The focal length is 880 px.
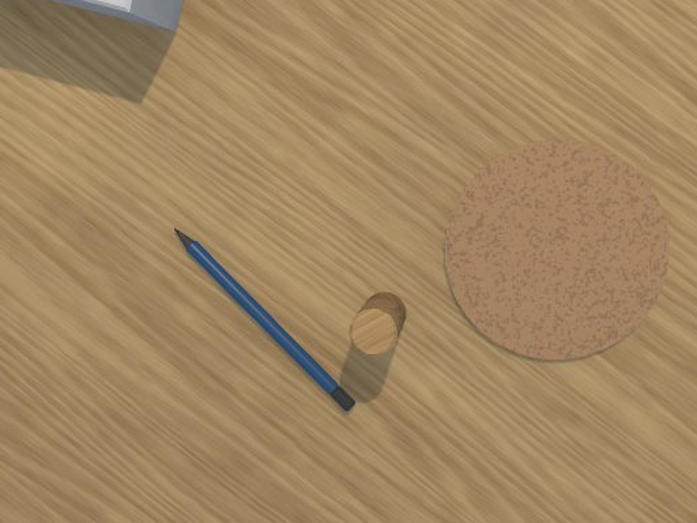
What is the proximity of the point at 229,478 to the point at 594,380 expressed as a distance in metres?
0.188

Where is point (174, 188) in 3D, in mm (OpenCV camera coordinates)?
(-85, -36, 438)

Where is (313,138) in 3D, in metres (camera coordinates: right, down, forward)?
(-0.017, -0.059, 0.425)

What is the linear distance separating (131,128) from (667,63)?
0.843 ft

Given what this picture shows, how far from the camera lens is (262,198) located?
43.2 centimetres

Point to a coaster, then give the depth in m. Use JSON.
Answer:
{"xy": [557, 249], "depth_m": 0.411}

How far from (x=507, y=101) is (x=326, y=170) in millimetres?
92

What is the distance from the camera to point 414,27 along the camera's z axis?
0.412m

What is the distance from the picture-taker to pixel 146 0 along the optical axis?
384mm

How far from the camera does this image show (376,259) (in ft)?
1.403

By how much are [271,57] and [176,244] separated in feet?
0.338

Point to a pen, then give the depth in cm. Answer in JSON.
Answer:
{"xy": [267, 322], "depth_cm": 43.2}

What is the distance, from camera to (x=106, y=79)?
436 mm

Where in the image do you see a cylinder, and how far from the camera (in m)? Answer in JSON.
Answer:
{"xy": [377, 324], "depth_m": 0.378}

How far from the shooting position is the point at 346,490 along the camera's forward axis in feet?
1.453

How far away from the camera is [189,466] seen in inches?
17.85

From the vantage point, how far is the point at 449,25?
41.0 cm
